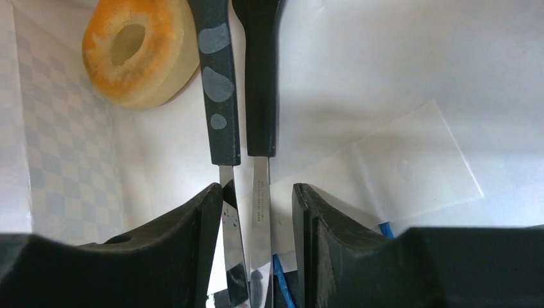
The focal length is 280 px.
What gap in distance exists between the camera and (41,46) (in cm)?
19.0

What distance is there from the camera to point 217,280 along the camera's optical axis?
190mm

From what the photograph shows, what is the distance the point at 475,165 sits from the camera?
0.118 metres

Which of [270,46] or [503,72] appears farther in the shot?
[270,46]

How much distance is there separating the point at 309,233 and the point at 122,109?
0.742 ft

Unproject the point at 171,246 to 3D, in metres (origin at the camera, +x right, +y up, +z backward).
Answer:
(-0.027, -0.024, -0.074)

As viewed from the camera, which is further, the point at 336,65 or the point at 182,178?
the point at 182,178

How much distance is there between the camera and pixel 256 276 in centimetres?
16.4

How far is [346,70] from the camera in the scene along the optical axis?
14.7 centimetres

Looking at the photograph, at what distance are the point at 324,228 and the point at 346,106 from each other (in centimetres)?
8.4

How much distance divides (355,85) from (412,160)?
48mm

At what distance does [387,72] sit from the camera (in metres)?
0.137

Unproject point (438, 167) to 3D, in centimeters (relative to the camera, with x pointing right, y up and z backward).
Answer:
(7.5, -0.5, -12.5)

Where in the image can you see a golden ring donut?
(137, 51)

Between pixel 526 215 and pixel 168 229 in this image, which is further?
pixel 526 215

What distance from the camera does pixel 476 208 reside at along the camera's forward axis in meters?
0.118

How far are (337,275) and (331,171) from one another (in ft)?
0.297

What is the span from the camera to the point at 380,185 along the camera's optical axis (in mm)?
138
